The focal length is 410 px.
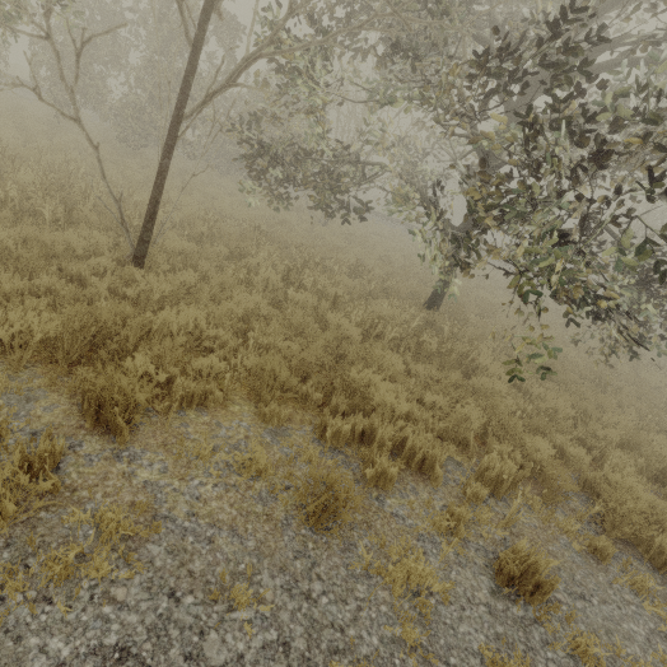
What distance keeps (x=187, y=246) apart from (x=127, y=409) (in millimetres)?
5221

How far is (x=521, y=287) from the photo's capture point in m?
4.99

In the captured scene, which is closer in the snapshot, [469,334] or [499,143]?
[499,143]

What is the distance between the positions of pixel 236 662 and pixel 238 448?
1.87 metres

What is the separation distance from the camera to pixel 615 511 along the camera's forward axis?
5480 mm

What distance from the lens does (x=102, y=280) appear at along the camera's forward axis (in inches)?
220

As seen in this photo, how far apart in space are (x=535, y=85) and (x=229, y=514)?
33.8 feet

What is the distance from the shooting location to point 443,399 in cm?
677

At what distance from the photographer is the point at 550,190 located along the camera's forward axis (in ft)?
15.4

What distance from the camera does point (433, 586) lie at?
3.62 meters

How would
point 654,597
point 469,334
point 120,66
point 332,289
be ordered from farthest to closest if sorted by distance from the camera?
point 120,66, point 469,334, point 332,289, point 654,597

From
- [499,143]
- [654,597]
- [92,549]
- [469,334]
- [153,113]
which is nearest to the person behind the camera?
[92,549]

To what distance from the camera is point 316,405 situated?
560 centimetres

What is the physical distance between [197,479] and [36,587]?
135 centimetres

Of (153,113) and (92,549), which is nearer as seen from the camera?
(92,549)

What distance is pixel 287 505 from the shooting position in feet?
12.3

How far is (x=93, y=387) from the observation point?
3.42 metres

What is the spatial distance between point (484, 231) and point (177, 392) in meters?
4.79

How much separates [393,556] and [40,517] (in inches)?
112

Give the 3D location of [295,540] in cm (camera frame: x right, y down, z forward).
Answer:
(-33, 175, 348)

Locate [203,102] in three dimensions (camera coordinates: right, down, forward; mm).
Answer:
(-1872, -3301, 5638)

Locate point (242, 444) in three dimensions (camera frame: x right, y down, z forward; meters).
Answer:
(-0.96, 1.16, 4.23)

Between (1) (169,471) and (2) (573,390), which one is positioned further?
(2) (573,390)
